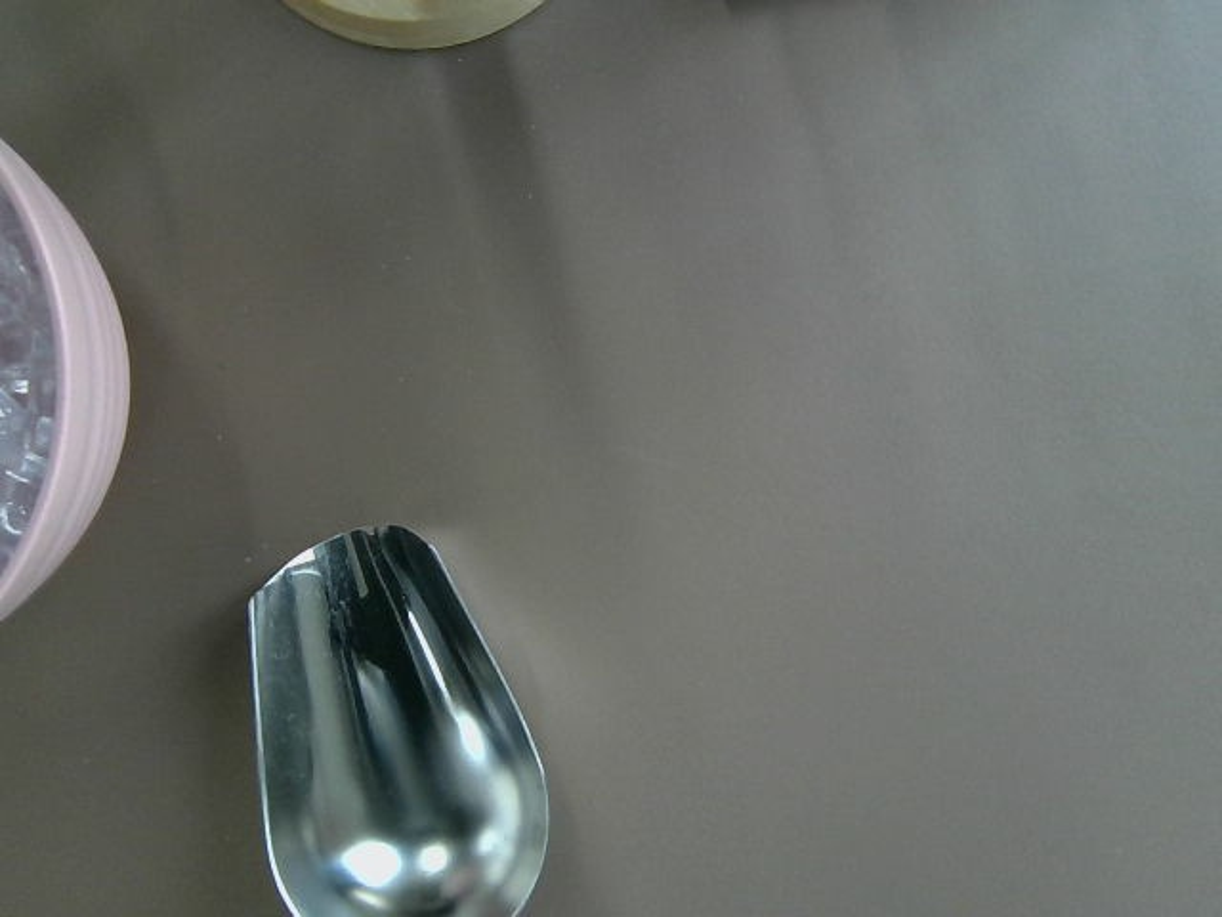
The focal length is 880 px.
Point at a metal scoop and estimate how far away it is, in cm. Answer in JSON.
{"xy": [401, 772], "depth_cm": 31.3}
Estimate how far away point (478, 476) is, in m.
0.33
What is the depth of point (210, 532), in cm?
33.4
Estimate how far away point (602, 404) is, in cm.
33.3
